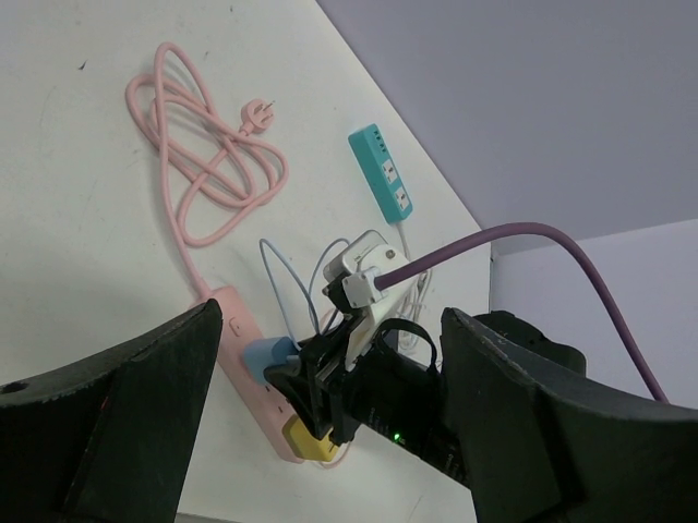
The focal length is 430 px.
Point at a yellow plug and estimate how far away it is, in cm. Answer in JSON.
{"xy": [307, 447], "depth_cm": 41.7}
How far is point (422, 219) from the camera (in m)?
0.819
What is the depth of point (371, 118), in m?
0.731
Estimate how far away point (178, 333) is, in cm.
11.3
